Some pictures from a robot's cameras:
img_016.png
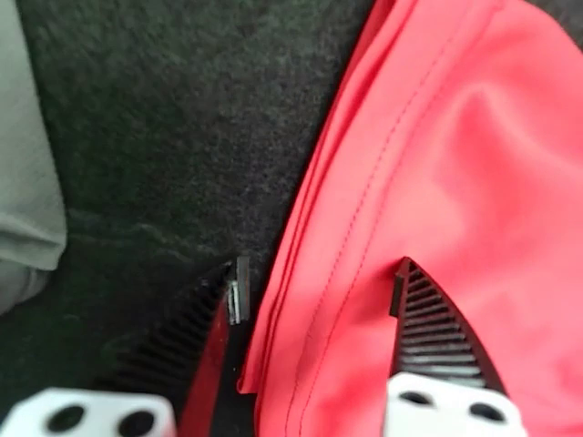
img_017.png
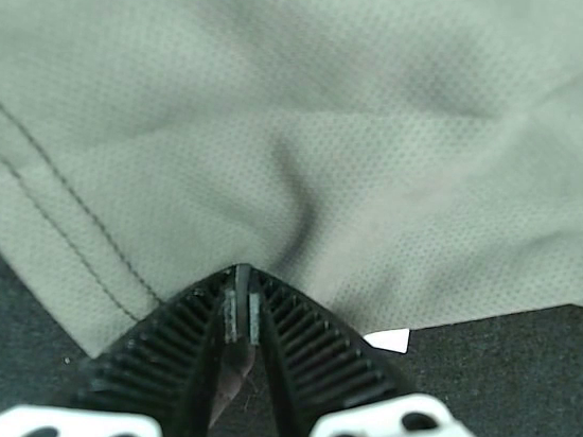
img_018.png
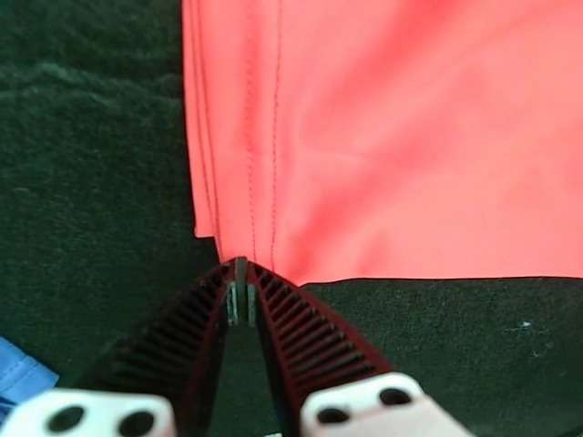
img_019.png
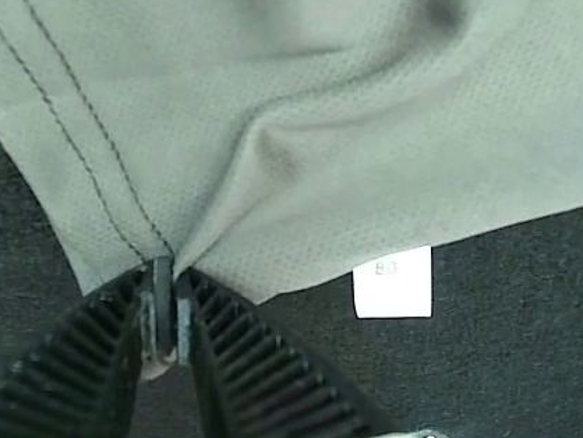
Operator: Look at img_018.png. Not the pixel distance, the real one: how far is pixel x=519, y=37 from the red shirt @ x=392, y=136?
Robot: 40 millimetres
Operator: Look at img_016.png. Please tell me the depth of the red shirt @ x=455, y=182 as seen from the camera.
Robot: 127 millimetres
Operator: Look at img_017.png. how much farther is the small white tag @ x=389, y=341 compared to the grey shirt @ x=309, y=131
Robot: 38 millimetres
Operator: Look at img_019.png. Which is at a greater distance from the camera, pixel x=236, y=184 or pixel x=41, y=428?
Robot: pixel x=236, y=184
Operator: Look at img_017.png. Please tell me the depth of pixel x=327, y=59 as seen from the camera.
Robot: 132 millimetres
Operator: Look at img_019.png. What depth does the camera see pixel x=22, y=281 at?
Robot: 149 millimetres
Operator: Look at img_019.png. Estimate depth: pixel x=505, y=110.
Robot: 167 millimetres
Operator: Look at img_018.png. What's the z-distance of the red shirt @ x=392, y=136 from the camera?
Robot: 121 millimetres
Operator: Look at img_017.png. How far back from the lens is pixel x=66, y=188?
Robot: 142 millimetres
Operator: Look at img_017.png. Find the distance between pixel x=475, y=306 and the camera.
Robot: 164 millimetres
